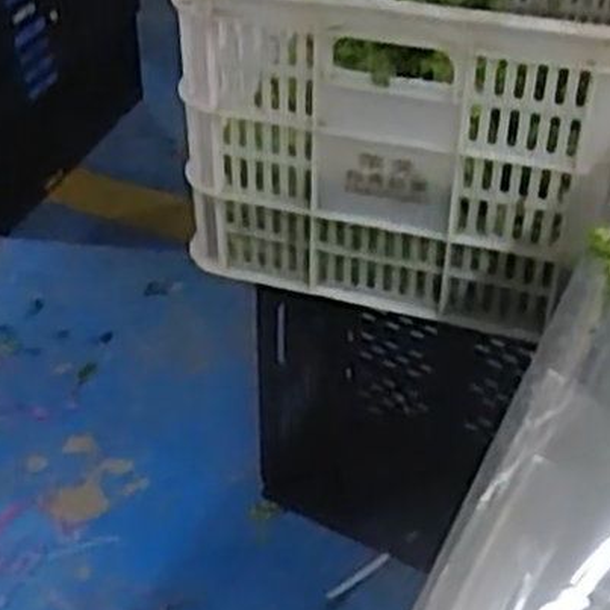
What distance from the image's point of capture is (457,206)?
0.962 meters

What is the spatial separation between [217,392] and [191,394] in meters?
0.044

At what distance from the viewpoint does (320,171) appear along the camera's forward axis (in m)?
0.967

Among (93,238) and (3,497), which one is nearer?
(3,497)

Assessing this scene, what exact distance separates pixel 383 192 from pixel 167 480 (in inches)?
33.06

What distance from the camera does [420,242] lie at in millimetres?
1000

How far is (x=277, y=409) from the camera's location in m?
1.691

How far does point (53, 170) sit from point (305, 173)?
1465 millimetres

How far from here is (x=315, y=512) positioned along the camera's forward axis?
1.684 meters

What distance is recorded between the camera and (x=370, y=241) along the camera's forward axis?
101.7cm

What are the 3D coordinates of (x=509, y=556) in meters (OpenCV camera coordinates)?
(0.095, 0.118, 0.525)

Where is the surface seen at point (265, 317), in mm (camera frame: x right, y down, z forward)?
(-59, 18, 1616)

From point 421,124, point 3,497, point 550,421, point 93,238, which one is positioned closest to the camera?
point 550,421

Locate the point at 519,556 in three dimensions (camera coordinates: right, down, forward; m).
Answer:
(0.100, 0.118, 0.525)

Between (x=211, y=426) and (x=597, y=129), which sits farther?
(x=211, y=426)

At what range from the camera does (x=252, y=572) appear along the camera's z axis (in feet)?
5.153

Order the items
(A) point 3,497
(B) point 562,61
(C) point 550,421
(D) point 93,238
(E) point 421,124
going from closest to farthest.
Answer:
1. (C) point 550,421
2. (B) point 562,61
3. (E) point 421,124
4. (A) point 3,497
5. (D) point 93,238

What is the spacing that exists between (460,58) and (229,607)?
921 mm

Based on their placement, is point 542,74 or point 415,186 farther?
point 415,186

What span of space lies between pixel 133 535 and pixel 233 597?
17.3 cm

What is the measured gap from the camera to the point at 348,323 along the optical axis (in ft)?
5.412

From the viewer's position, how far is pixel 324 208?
99.3cm

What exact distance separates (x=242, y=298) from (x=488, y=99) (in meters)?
1.235
